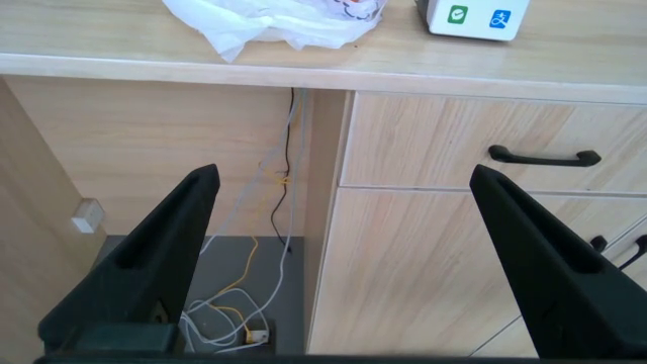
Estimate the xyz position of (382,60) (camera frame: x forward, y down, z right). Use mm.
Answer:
(302, -118, 55)

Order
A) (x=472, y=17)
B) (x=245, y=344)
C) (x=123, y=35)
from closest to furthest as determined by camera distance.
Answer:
1. (x=123, y=35)
2. (x=472, y=17)
3. (x=245, y=344)

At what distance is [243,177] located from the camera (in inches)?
41.27

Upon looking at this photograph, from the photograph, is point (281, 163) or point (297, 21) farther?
point (281, 163)

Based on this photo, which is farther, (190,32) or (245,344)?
(245,344)

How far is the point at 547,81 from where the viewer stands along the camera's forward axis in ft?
1.012

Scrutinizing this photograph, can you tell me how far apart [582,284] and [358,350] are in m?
0.903

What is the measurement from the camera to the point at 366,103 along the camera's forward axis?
1.029 ft

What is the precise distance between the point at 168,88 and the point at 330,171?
0.606 m

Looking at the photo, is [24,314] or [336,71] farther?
[24,314]

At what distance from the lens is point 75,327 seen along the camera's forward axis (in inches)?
2.58

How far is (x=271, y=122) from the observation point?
89.9 cm

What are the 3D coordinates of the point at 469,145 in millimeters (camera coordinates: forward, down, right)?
(364, -49, 162)

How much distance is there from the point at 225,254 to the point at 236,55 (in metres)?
1.031

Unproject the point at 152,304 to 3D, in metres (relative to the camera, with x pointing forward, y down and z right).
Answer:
(0.079, 0.027, -0.040)

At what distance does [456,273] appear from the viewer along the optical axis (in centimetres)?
61.5

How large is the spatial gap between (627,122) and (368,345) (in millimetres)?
727

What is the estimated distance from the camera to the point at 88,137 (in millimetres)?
932

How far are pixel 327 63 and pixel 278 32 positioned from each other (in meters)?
0.049

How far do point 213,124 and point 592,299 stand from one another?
925 millimetres

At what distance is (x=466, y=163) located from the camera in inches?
15.21

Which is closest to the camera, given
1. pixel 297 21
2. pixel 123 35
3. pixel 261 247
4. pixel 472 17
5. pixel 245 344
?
pixel 297 21

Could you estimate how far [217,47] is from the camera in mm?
270
